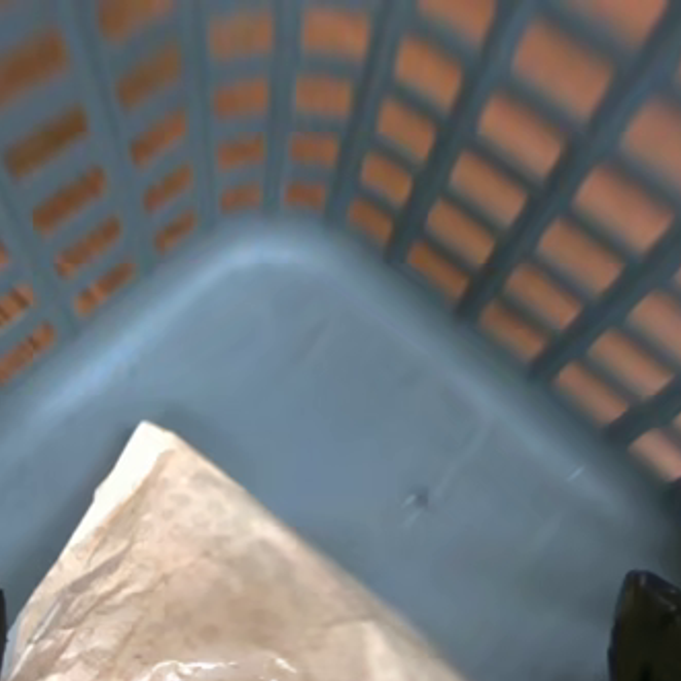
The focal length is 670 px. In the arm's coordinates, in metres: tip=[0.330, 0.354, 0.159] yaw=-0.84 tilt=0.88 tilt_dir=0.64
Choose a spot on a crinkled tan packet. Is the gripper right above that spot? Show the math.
Crinkled tan packet: pixel (235, 597)
Spot straight below the gripper: (251, 640)
Offset right in the image ≈ -0.005 m
Offset up in the image ≈ 0.012 m
Image right, in the arm's axes = (cos(yaw), sin(yaw)) = (cos(-0.84), sin(-0.84)) = (0.667, -0.745)
Image up, in the arm's axes = (-sin(yaw), cos(yaw)) = (0.745, 0.667)
Move = offset right × image right + offset up × image up = -0.005 × (0.667, -0.745) + 0.012 × (0.745, 0.667) = (0.006, 0.012) m
New position = tip + move = (0.330, 0.354) + (0.006, 0.012) = (0.336, 0.366) m
Distance to move = √(0.006² + 0.012²) = 0.013 m
Lined up (within 0.02 m)? 0.013 < 0.02, so yes
